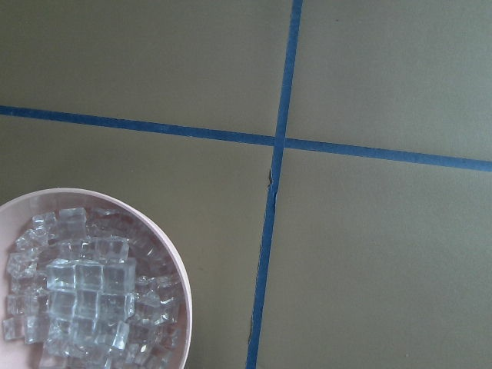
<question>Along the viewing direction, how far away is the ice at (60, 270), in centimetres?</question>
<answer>31 cm</answer>
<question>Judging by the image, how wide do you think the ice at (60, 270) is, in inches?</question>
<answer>1 in</answer>
